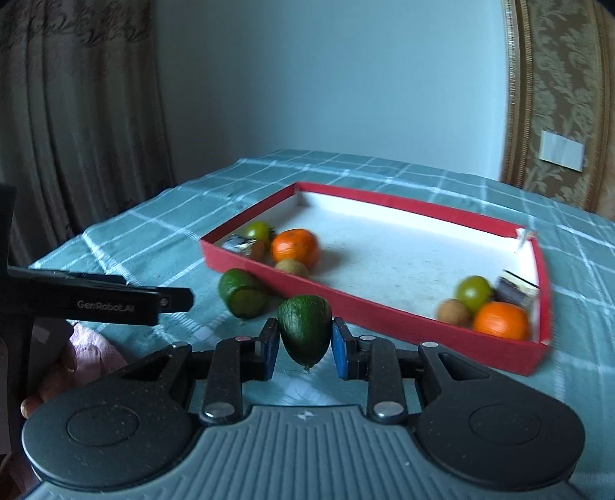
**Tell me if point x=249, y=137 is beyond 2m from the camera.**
No.

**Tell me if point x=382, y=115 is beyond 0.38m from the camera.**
Yes.

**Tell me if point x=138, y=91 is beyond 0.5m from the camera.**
Yes.

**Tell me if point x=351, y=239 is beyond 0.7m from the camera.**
No.

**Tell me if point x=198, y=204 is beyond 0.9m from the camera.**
No.

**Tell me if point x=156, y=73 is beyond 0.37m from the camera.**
Yes.

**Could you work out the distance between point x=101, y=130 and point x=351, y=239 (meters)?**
0.981m.

